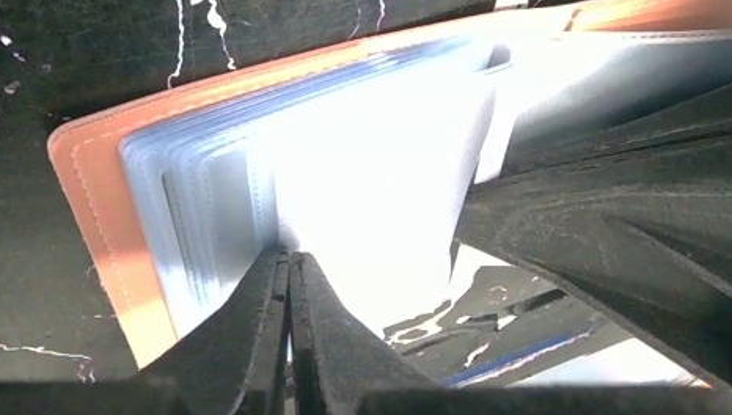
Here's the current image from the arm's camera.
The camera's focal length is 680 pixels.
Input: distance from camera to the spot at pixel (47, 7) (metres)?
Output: Approx. 0.090 metres.
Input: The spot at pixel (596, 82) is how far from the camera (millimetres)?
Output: Approx. 159 millimetres.
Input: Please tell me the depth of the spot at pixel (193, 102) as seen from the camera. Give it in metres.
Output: Approx. 0.116 metres.
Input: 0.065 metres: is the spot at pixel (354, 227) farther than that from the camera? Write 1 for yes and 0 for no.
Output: 1
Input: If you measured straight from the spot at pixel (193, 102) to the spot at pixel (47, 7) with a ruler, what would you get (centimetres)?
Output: Approx. 3.2 centimetres.
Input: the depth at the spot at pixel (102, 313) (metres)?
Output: Approx. 0.163 metres.
